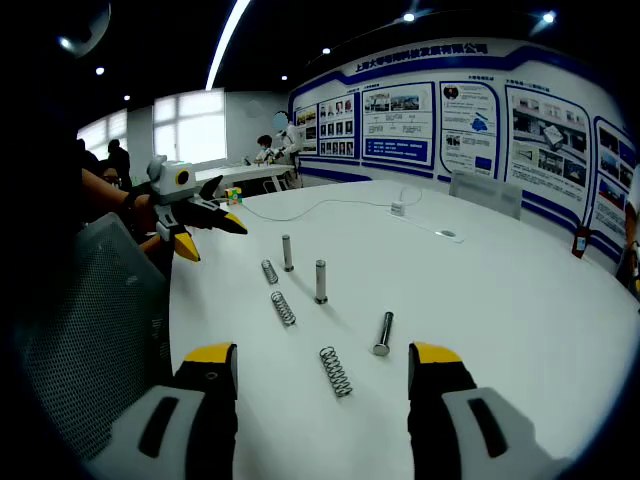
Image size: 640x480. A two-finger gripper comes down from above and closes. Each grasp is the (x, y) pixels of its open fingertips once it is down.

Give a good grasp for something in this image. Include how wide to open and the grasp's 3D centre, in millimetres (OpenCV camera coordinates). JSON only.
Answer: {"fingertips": [[269, 314], [295, 305]], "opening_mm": 36, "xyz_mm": [-50, 78, 248]}

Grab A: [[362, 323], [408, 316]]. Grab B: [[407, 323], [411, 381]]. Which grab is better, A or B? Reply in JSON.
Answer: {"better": "A", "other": "misses"}

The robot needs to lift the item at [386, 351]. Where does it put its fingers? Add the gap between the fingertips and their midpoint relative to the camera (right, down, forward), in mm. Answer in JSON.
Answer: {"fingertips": [[371, 331], [399, 335]], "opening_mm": 32, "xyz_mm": [67, 95, 211]}

